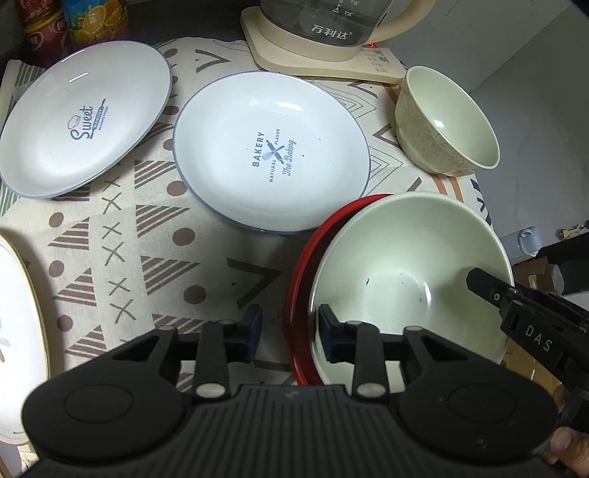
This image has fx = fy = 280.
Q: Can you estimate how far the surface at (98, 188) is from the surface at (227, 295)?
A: 14.5 cm
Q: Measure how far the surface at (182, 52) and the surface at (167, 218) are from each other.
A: 20.4 cm
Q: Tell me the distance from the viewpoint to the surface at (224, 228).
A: 20.8 cm
